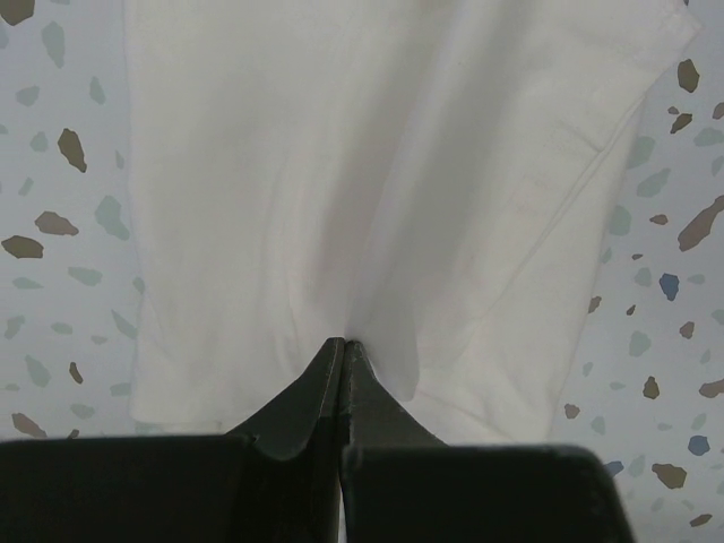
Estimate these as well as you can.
1. What's the spatial distance between point [109, 186] and point [146, 127] (m)?
Roughly 0.037 m.
2. depth of point [542, 464]
(in m)
Roughly 0.033 m.
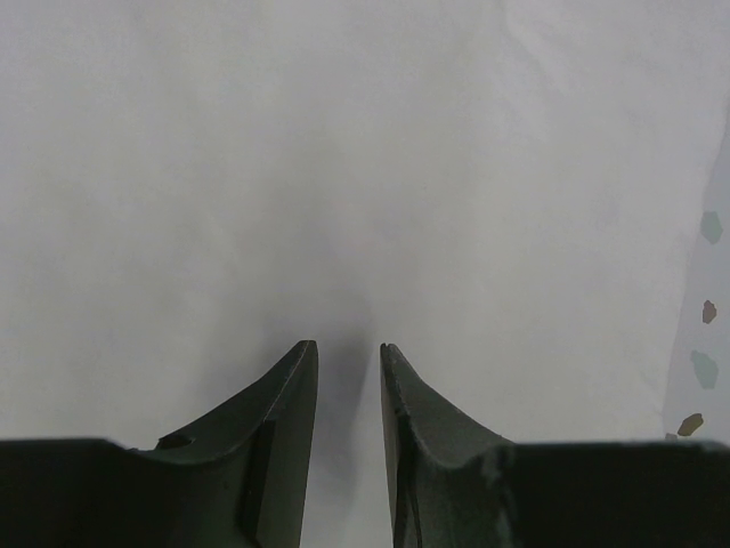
3. What's the spatial distance between point [130, 325] and point [177, 529] (m)?
Roughly 0.121 m.
4. depth of point [160, 478]
(in m)
Roughly 0.042 m.
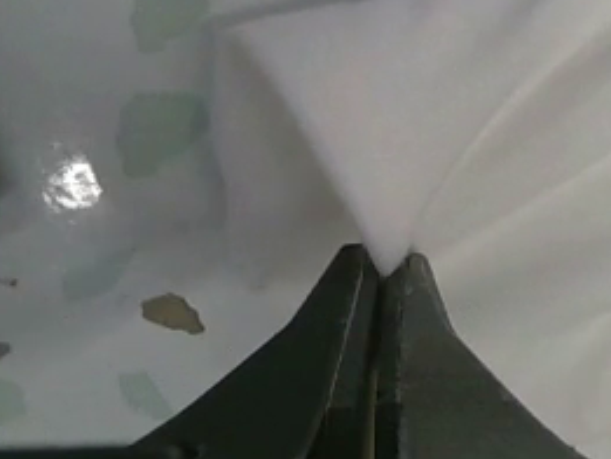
5. What's the spatial distance between point [253, 141] and point [169, 387] (m)?
Roughly 0.053 m.
6. depth of point [169, 387]
(in m)
Roughly 0.185 m.
